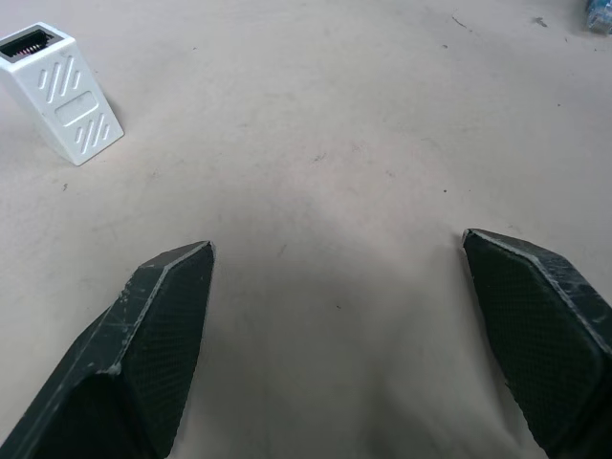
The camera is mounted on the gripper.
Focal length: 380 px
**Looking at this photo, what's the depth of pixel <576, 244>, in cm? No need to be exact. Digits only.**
10

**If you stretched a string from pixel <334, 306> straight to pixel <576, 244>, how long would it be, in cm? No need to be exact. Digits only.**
7

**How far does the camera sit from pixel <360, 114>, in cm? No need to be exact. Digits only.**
14

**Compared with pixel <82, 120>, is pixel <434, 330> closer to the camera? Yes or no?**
yes

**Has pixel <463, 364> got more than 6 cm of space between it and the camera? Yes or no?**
yes

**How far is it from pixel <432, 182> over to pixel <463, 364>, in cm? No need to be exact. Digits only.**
6

